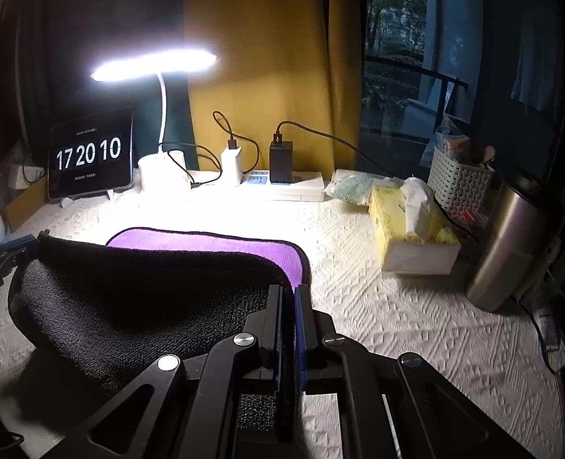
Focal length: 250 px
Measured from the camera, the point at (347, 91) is 14.1 inches away.
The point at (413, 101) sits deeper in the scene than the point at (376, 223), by 73.8 inches.
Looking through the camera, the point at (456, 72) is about 58.2 inches away.
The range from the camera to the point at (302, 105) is 14.9 inches.
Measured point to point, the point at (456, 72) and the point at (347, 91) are 86.9 inches apart.
